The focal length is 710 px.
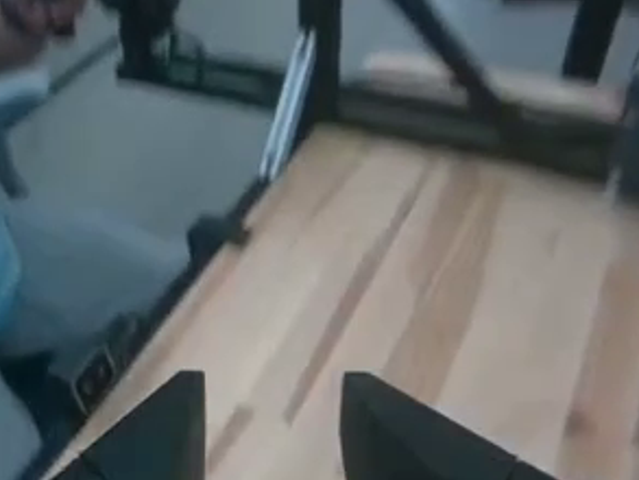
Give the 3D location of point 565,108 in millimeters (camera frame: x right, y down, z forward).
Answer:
(263, -142, 830)

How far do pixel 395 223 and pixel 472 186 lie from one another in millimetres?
101

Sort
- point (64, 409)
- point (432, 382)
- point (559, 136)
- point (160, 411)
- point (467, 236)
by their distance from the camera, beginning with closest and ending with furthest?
1. point (160, 411)
2. point (64, 409)
3. point (432, 382)
4. point (467, 236)
5. point (559, 136)

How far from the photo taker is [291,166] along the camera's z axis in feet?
2.576

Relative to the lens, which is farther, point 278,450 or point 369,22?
point 369,22

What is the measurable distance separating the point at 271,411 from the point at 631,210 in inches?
16.39

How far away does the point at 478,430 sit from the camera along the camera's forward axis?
1.763 feet

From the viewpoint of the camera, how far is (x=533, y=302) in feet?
2.094

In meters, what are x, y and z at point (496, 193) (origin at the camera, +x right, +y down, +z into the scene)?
(0.174, -0.046, 0.755)

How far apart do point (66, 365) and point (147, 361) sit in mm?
81

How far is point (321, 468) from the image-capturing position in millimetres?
507

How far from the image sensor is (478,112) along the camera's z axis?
0.784 metres

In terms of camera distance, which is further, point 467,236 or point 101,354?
point 467,236

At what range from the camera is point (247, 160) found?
2.703ft

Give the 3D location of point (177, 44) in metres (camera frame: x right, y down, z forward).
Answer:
(-0.180, -0.246, 0.891)

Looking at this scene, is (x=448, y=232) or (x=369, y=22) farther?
(x=369, y=22)

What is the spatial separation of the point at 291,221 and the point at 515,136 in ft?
0.851

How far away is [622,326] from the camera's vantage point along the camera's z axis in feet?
2.038

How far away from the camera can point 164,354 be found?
581 mm

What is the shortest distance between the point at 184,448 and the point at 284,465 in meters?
0.451

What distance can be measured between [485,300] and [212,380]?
247 mm

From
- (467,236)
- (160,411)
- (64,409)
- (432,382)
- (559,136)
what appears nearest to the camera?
(160,411)

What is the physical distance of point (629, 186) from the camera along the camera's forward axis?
2.440ft
